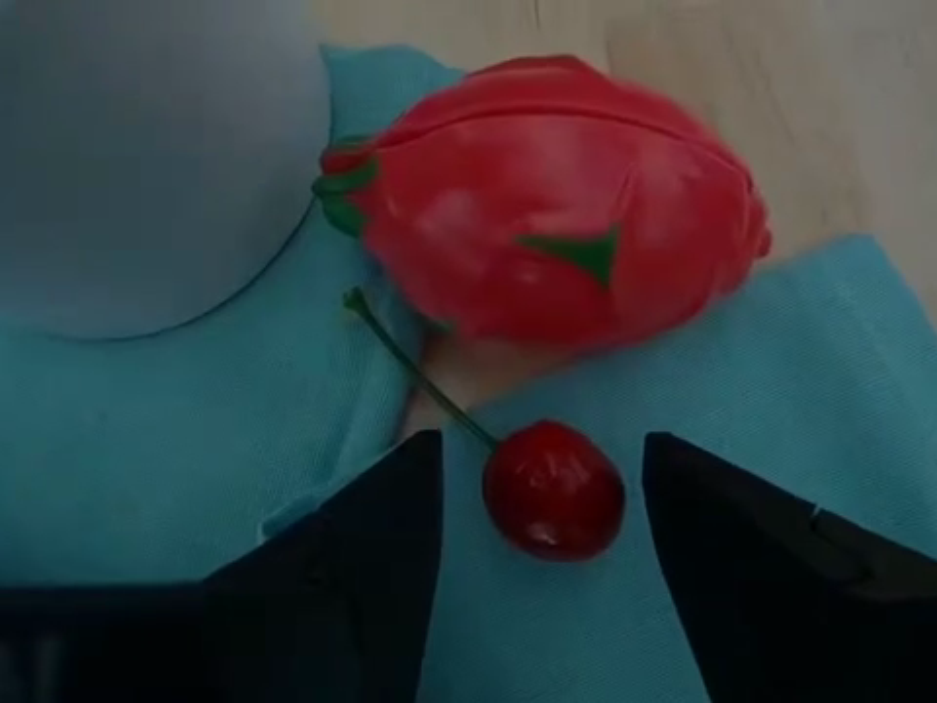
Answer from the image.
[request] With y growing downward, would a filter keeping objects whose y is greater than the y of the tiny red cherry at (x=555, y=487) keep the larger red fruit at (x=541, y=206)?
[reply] No.
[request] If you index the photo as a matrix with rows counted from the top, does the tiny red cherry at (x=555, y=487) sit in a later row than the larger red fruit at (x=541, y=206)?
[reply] Yes.
